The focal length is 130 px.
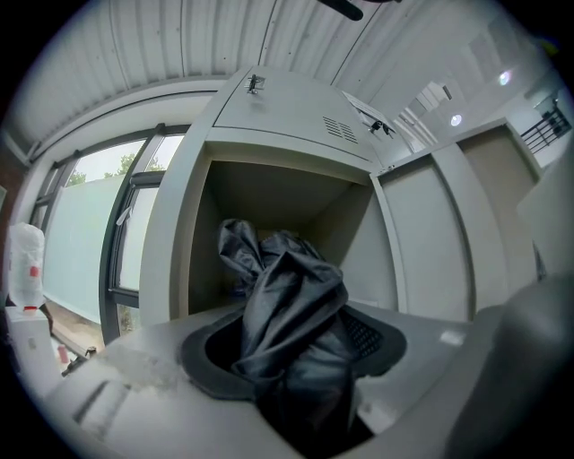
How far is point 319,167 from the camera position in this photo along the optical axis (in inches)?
7.03

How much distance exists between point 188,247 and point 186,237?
0.01 meters

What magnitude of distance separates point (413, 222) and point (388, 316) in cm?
15.3

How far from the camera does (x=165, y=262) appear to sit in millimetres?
82

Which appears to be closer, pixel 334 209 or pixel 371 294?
pixel 371 294

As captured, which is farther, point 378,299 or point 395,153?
point 395,153

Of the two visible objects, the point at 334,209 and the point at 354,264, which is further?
the point at 334,209

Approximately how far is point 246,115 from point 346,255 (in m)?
0.32

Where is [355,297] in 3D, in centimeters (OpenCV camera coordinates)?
(13.4, 13.4, 24.1)

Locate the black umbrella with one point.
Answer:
(287,314)

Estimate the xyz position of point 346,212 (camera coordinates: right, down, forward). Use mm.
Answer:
(128, -40, 286)

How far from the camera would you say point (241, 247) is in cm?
11.4

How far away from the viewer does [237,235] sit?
0.12 m

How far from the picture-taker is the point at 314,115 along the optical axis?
0.20 m

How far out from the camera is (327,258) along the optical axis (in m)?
0.35

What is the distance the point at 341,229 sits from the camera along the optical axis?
30.5 cm

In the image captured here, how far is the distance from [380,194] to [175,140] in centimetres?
163.0

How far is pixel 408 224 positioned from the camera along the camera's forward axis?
0.504ft
